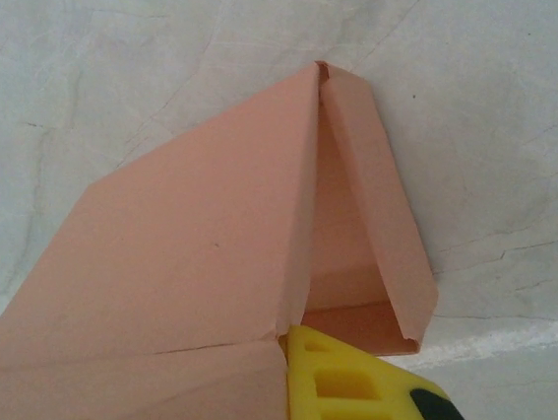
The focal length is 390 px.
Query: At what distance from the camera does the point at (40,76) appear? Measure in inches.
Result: 10.4
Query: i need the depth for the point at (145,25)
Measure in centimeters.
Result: 21.6
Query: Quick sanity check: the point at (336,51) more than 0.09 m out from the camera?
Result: yes
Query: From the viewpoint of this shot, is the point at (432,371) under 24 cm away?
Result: yes
